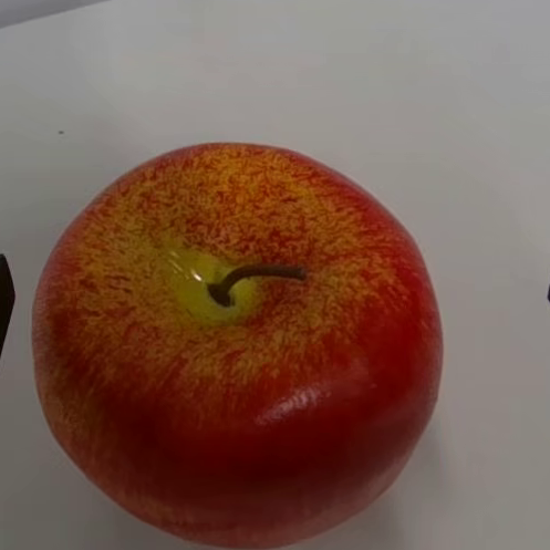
Q: How wide is the apple where the fingers would close on it (centimetres)? Digits only.
A: 7.7
